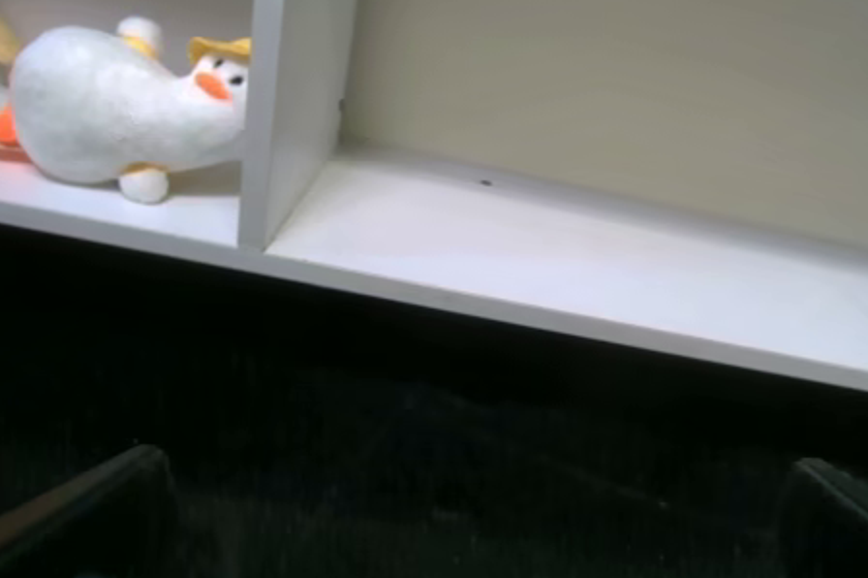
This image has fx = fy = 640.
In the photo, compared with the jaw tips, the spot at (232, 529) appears lower.
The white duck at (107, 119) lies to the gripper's left.
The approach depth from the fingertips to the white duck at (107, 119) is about 21 centimeters.
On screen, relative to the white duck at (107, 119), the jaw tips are lower.
